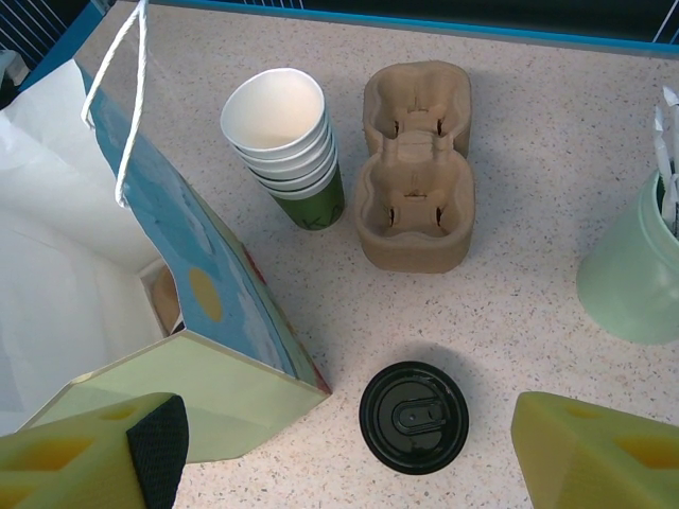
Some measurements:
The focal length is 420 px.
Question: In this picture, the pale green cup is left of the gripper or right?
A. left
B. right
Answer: B

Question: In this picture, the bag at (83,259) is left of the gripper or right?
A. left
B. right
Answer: A

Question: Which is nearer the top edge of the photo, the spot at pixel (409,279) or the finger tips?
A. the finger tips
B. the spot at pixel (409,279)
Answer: B

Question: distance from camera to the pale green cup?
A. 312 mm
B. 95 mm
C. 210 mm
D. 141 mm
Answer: A

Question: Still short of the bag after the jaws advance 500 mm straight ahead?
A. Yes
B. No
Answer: B

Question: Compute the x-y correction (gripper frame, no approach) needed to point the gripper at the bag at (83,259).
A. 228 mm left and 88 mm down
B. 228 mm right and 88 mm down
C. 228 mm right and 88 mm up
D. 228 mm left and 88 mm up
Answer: A

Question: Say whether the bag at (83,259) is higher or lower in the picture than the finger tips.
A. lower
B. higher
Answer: B

